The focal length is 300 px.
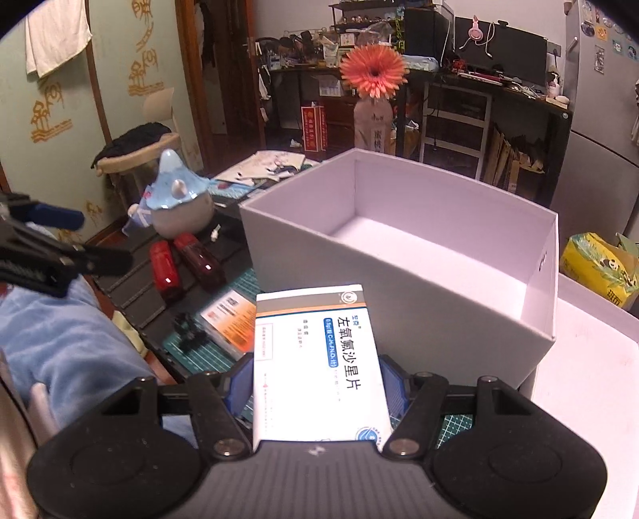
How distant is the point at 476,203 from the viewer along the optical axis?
0.318 m

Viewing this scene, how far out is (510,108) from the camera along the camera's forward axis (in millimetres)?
1319

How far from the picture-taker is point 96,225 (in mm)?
1396

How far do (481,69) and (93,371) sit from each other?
2145mm

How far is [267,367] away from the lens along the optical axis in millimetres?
127

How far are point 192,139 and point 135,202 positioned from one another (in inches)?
25.77

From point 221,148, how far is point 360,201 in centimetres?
260.3

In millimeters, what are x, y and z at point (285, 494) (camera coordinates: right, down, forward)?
(-6, 36, 43)

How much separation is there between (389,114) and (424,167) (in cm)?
13.3

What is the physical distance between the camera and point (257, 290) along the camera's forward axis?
0.348 meters

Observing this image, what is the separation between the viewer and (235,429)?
0.205 ft

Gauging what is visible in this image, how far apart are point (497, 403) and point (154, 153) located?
4.511ft

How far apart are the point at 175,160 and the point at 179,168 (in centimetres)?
1.5

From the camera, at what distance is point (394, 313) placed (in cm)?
22.2

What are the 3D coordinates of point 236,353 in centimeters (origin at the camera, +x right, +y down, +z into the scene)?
(-7.5, 5.9, 26.3)

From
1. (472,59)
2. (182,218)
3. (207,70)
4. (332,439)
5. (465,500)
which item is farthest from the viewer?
(207,70)

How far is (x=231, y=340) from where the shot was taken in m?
0.261

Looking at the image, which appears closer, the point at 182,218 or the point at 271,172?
the point at 182,218

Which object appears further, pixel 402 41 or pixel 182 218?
pixel 402 41

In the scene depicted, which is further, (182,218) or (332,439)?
(182,218)

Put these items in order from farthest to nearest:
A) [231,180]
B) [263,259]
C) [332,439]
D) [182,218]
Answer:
[231,180]
[182,218]
[263,259]
[332,439]

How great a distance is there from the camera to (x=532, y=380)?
0.195 metres

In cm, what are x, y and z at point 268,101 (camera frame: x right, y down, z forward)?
(-38.2, -148.8, 198.1)
